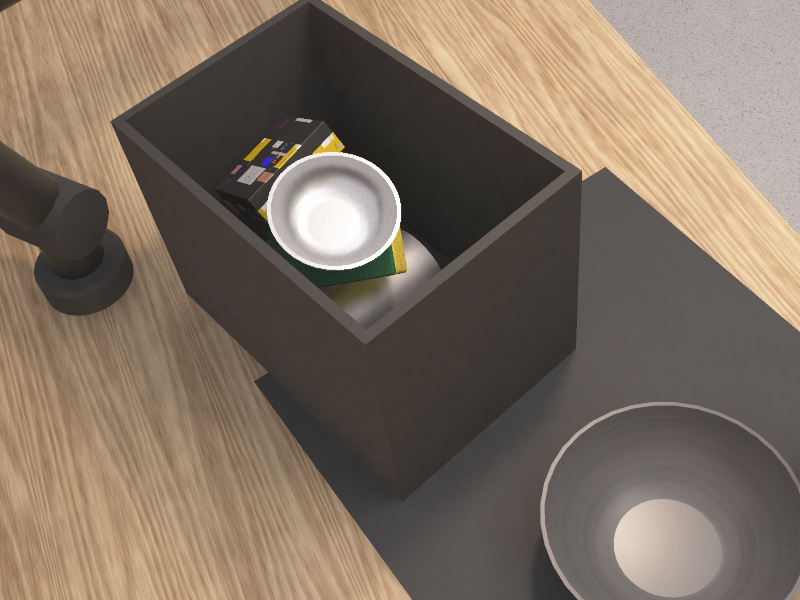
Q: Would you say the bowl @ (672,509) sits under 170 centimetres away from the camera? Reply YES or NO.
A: YES
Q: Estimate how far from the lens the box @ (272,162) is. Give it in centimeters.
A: 86.6 centimetres
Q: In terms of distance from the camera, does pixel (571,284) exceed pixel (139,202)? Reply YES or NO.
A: NO
